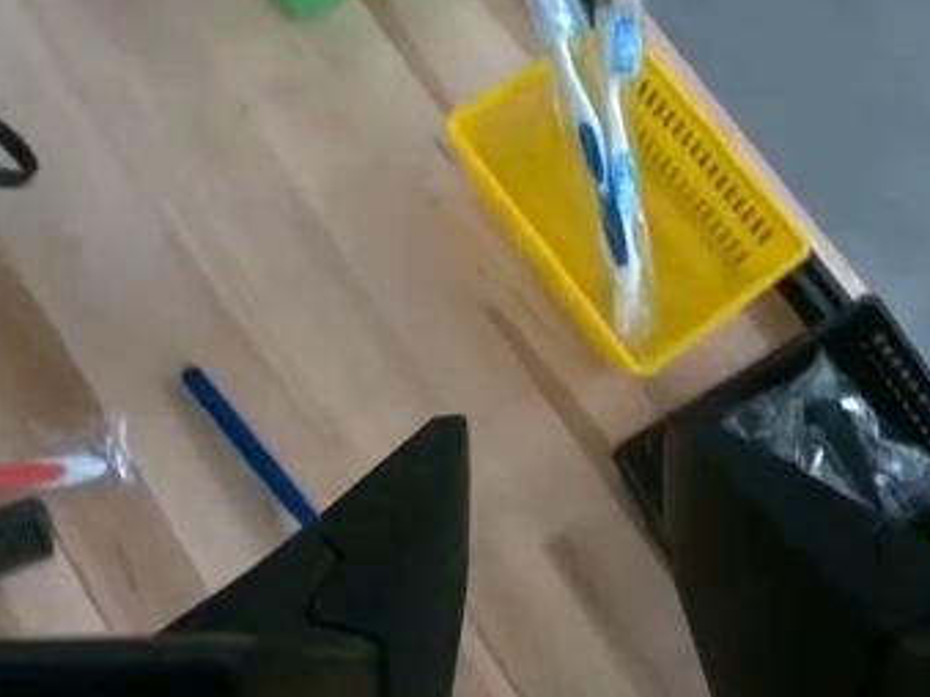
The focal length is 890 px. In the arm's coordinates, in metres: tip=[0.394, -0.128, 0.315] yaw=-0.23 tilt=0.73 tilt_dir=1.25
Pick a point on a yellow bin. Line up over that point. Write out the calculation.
Yellow bin: at (692, 248)
Spot straight below the gripper: (462, 579)
Error right in the picture ≈ 0.120 m
Error up in the picture ≈ 0.168 m
Picture right, in the arm's axes = (cos(yaw), sin(yaw)) = (cos(-0.23), sin(-0.23)) = (0.974, -0.228)
Picture up, in the arm's axes = (-sin(yaw), cos(yaw)) = (0.228, 0.974)
Move = error right * picture right + error up * picture up = 0.120 * (0.974, -0.228) + 0.168 * (0.228, 0.974) = (0.155, 0.136) m
New position = tip + move = (0.394, -0.128) + (0.155, 0.136) = (0.549, 0.008) m
Length of the move = sqrt(0.155^2 + 0.136^2) = 0.206 m
Lined up before the move (within 0.02 m)? 0.206 >= 0.02, so no
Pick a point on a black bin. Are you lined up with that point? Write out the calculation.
Black bin: at (838, 429)
Spot straight below the gripper: (462, 579)
Error right in the picture ≈ 0.171 m
Error up in the picture ≈ 0.065 m
Picture right, in the arm's axes = (cos(yaw), sin(yaw)) = (cos(-0.23), sin(-0.23)) = (0.974, -0.228)
Picture up, in the arm's axes = (-sin(yaw), cos(yaw)) = (0.228, 0.974)
Move = error right * picture right + error up * picture up = 0.171 * (0.974, -0.228) + 0.065 * (0.228, 0.974) = (0.181, 0.024) m
New position = tip + move = (0.394, -0.128) + (0.181, 0.024) = (0.575, -0.104) m
Length of the move = sqrt(0.181^2 + 0.024^2) = 0.183 m
Lined up (within 0.02 m)? 0.183 >= 0.02, so no
